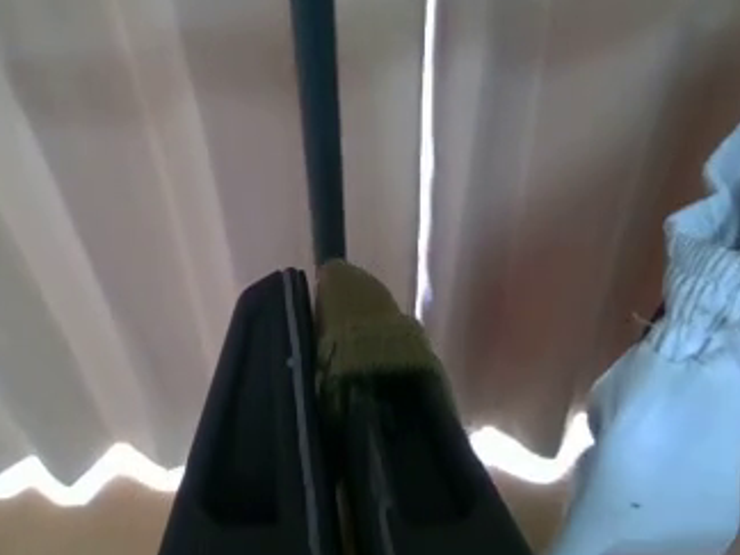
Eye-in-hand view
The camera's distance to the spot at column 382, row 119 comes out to 64.8 centimetres.
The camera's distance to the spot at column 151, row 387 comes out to 93.2 centimetres.
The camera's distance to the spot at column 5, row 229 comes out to 70.2 centimetres.
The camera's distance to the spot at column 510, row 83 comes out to 64.8 centimetres.
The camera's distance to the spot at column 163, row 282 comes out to 77.8 centimetres.
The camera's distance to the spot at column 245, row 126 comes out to 63.1 centimetres.
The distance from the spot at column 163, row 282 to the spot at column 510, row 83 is 39.6 centimetres.
